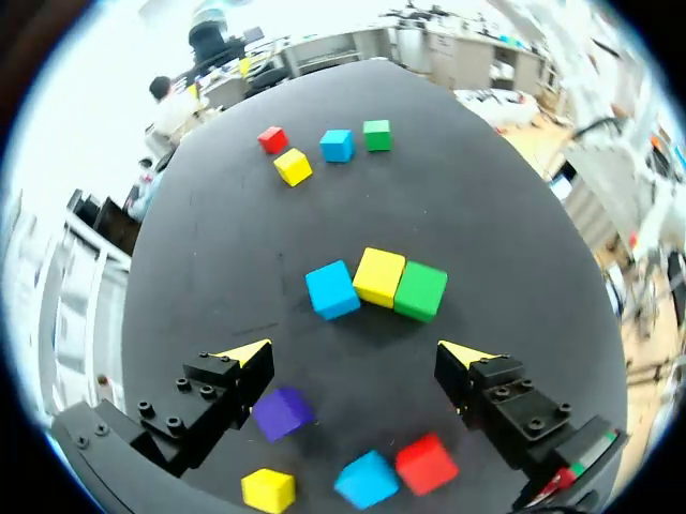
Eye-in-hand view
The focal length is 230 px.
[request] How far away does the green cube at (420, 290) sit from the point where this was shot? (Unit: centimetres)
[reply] 14.6 cm.
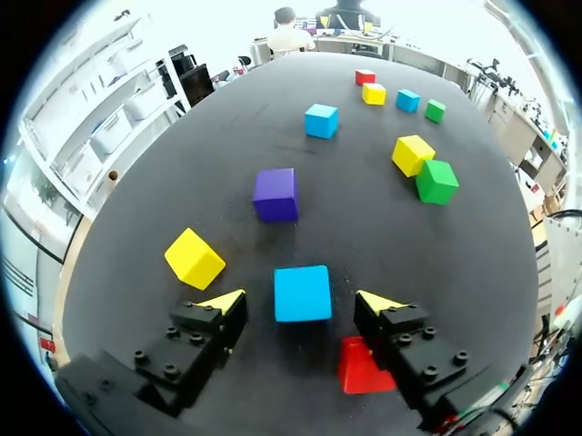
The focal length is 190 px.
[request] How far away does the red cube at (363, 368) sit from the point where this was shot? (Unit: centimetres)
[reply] 7.3 cm.
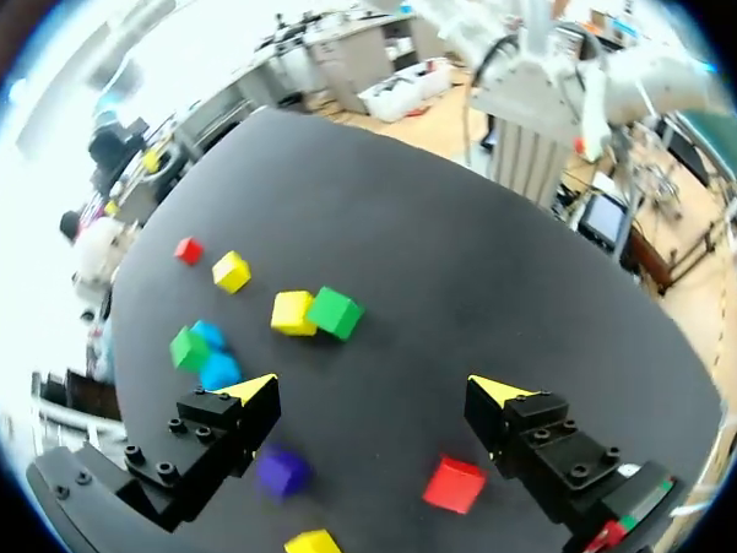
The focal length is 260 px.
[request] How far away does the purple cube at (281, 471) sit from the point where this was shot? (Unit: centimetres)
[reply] 14.9 cm.
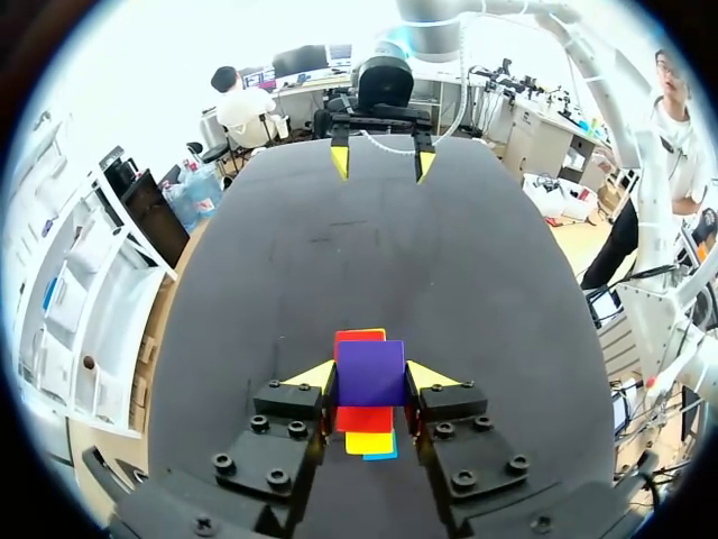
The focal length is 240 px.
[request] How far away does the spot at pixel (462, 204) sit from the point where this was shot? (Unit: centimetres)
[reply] 39.3 cm.
